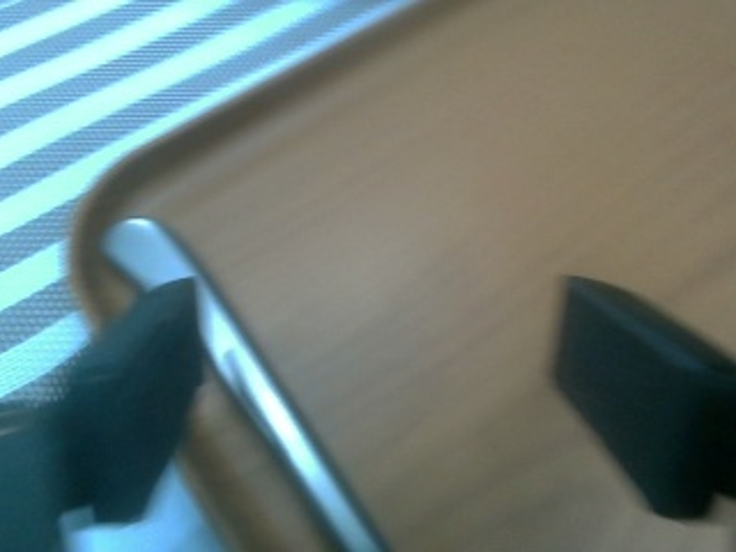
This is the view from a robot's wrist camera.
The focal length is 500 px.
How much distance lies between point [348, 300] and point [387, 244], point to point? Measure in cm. ~2.0 centimeters.
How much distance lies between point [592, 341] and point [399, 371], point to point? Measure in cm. ~5.7 centimeters.
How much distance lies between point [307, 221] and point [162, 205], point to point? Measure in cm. ~4.2 centimeters.
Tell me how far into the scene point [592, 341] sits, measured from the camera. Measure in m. ~0.082 meters.
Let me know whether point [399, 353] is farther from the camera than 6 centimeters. Yes.
